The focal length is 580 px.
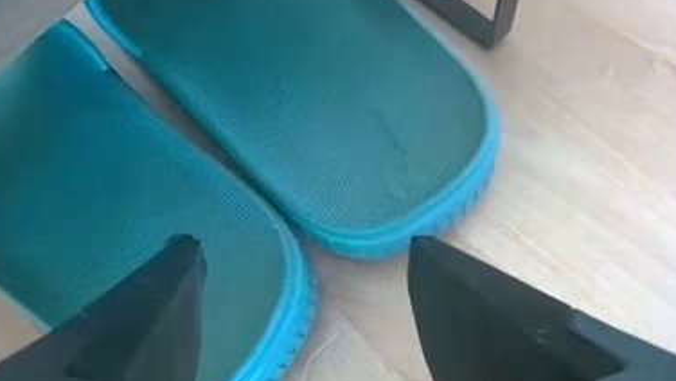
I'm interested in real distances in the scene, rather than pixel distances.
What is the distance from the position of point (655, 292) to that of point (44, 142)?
8.71 inches

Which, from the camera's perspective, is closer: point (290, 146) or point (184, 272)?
point (184, 272)

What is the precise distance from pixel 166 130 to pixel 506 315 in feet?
0.542

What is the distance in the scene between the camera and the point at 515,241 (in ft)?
0.676

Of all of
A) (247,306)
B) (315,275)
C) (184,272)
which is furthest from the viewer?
(315,275)

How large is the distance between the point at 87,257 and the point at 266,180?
71 mm

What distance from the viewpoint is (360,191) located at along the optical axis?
0.638 ft

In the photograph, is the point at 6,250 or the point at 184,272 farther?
the point at 6,250

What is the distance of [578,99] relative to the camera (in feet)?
0.726

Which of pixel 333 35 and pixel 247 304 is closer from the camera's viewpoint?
pixel 247 304

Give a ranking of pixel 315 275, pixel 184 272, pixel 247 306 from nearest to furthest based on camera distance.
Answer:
pixel 184 272 → pixel 247 306 → pixel 315 275

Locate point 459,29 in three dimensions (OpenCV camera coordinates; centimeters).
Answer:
(4.8, -6.6, 24.2)

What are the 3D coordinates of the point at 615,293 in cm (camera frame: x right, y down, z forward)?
(8.6, 3.2, 19.4)

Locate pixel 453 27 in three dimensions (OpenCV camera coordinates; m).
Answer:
(0.047, -0.067, 0.244)

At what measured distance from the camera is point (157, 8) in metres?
0.228

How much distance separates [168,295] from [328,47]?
159 millimetres

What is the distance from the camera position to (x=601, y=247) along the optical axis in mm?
201

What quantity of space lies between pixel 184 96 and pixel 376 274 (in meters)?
0.099

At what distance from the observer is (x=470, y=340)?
0.088 metres

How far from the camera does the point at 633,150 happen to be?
0.691 feet

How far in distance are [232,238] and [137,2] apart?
0.360 feet

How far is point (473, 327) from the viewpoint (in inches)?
3.40

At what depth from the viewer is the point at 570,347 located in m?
0.070
